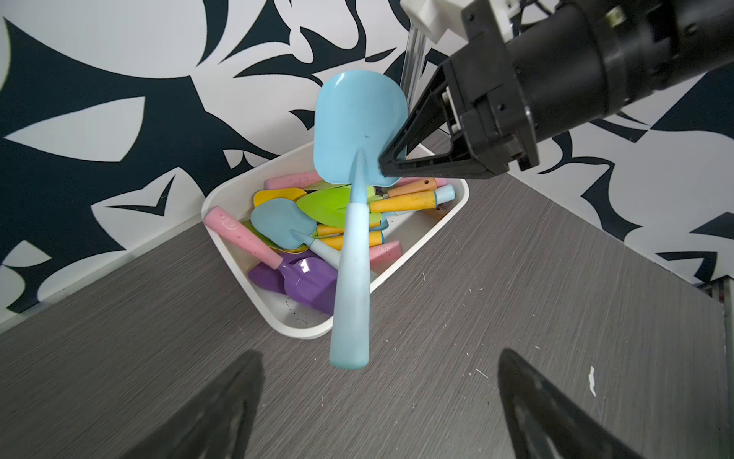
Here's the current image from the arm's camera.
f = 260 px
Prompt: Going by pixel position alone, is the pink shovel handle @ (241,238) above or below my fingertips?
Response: above

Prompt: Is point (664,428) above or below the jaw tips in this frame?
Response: below

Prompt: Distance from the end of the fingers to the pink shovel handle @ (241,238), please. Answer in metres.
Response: 0.279

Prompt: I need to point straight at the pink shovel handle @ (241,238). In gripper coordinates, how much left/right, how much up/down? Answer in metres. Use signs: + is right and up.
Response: (-0.164, -0.073)

